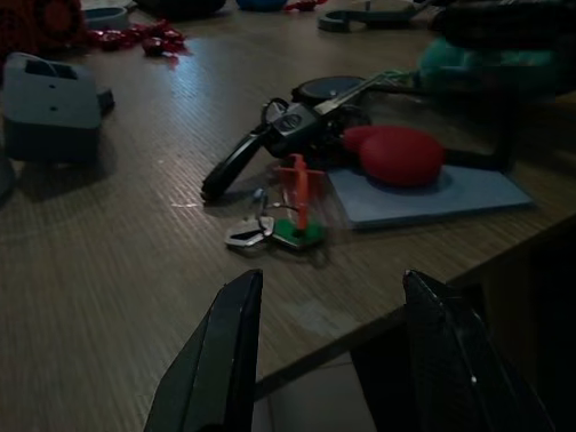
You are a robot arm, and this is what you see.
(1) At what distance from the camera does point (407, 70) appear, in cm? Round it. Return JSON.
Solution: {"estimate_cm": 42}
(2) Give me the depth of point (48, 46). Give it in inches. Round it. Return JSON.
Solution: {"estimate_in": 20}
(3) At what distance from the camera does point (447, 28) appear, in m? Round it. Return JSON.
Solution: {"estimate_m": 0.29}
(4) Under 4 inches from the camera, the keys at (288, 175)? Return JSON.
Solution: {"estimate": false}
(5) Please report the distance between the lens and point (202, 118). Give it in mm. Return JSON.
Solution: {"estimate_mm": 352}
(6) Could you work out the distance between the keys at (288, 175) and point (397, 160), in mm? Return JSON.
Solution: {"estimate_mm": 60}
